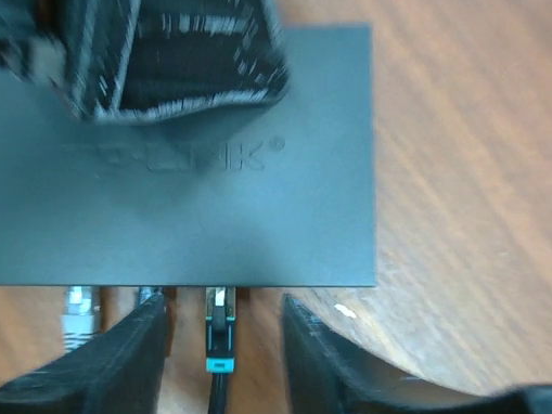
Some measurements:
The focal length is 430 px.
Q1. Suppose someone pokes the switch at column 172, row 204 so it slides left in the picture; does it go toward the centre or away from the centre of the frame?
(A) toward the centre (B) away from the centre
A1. B

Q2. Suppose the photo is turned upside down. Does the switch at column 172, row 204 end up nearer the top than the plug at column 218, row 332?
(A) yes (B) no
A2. B

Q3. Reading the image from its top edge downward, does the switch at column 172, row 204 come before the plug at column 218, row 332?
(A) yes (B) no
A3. A

